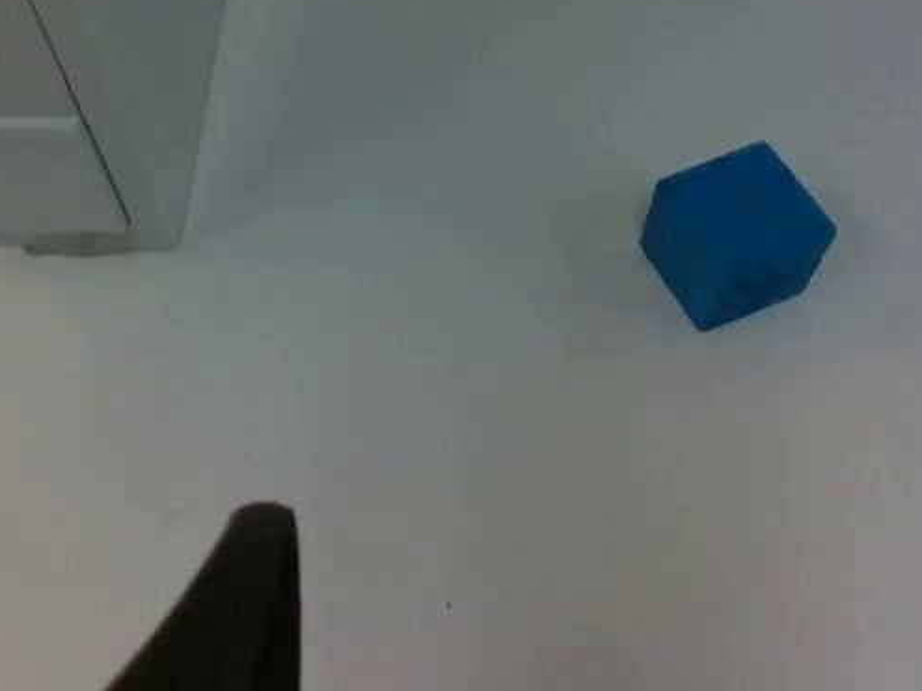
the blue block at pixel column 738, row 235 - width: 0.07m
